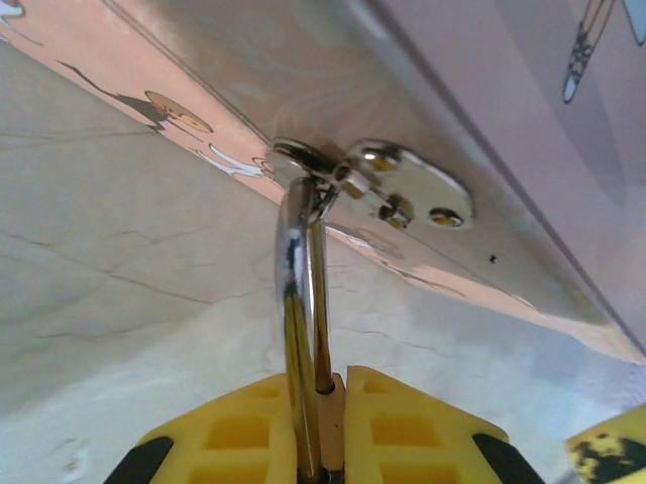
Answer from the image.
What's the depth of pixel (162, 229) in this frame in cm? approx. 10.8 centimeters
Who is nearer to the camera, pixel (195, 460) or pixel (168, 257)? pixel (195, 460)
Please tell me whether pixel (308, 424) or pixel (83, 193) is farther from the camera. pixel (83, 193)
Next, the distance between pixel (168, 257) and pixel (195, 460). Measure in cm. approx. 6.5 centimeters
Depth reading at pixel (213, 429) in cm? approx. 6.8 centimeters
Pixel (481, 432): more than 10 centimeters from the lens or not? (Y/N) N
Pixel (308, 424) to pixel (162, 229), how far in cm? approx. 7.0 centimeters
